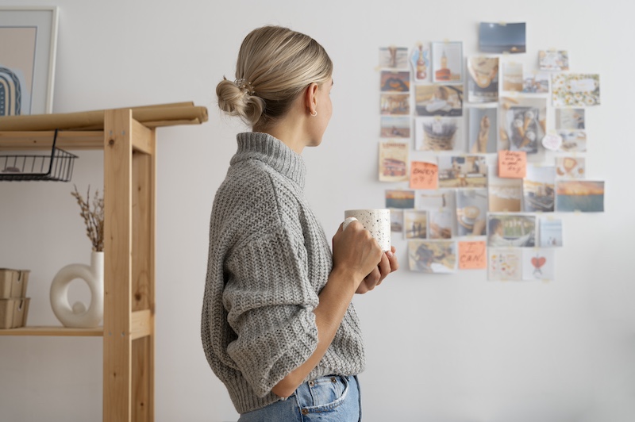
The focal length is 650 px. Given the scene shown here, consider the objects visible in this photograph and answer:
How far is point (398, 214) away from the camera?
2.14 m

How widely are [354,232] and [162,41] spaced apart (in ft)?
4.52

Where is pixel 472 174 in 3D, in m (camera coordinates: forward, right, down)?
(2.15, 0.51, -0.12)

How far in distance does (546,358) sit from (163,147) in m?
1.43

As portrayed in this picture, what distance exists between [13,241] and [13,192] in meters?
0.16

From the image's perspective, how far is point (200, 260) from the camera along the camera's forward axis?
212 cm

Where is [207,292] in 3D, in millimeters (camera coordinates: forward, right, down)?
(997, -168, 124)

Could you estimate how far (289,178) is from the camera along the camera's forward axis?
107 centimetres

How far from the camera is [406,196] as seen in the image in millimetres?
2141

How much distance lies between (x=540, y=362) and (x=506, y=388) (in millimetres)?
142

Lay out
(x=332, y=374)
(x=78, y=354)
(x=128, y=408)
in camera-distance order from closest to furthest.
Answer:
(x=332, y=374)
(x=128, y=408)
(x=78, y=354)

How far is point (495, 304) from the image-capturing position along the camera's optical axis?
7.02 ft

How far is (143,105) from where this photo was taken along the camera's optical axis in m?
2.15

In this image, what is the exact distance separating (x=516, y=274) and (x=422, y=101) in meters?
0.65

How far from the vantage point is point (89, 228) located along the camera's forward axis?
79.9 inches

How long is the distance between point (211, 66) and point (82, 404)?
3.85 ft

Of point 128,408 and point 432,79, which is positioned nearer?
point 128,408

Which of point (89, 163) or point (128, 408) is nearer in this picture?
point (128, 408)

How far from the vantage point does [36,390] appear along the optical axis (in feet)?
6.89

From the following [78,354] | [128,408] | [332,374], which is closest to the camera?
[332,374]

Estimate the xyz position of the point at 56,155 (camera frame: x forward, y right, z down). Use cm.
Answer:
(210, -84, -18)

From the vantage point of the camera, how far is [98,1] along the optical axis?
7.09 feet
